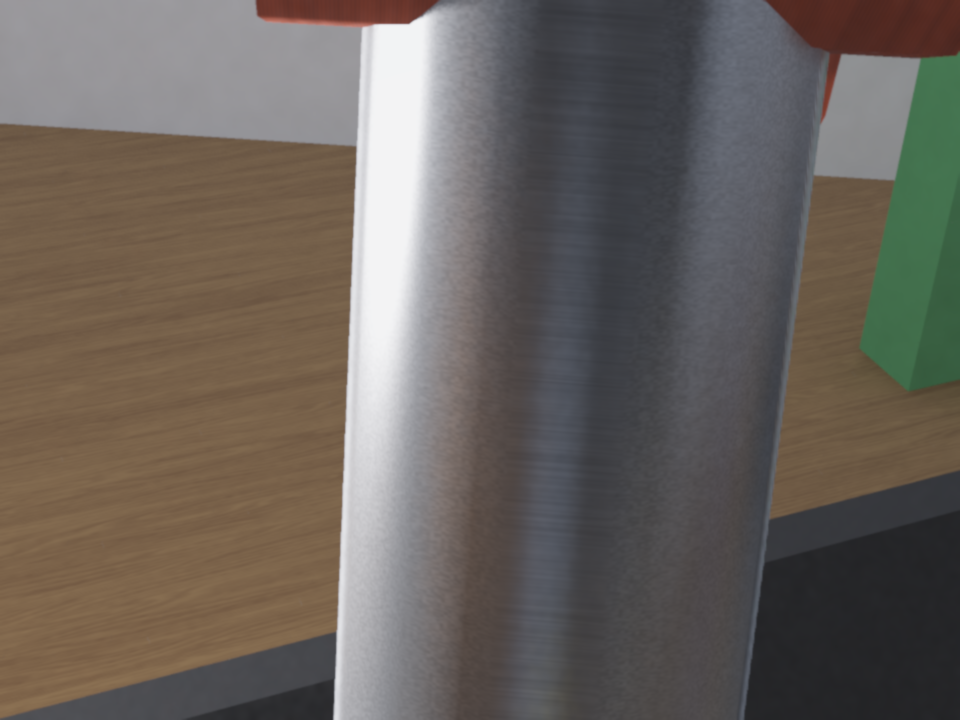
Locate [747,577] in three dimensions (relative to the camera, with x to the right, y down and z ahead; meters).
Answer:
(0.050, 0.041, 0.354)

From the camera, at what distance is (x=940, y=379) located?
2.578m

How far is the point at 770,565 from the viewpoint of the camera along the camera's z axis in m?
0.645

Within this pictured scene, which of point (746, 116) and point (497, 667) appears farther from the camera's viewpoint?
point (497, 667)

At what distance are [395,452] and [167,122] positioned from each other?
9.146 feet

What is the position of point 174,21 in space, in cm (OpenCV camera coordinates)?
(-48.1, -53.4, 295.9)

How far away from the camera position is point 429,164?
1.038ft

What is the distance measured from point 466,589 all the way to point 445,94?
89 mm

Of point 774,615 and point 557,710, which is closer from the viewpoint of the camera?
point 557,710

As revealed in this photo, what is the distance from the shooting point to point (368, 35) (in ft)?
1.092

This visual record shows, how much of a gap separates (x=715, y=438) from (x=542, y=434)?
0.104 ft

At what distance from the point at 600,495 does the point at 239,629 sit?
178.8cm

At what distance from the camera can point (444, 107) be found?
1.023 ft

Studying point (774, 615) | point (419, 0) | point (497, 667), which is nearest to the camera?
point (419, 0)

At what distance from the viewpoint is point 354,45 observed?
117.29 inches

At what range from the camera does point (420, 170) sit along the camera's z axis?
31.9 centimetres

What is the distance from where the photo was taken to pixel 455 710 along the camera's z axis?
1.138 feet

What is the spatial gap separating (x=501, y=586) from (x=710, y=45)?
0.102 meters

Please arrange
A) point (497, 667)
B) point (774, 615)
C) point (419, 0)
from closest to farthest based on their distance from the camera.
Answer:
point (419, 0) → point (497, 667) → point (774, 615)

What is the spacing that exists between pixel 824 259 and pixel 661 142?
2608 mm

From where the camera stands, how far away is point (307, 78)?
9.877 ft

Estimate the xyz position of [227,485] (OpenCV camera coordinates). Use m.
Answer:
(-0.308, 0.153, 2.287)
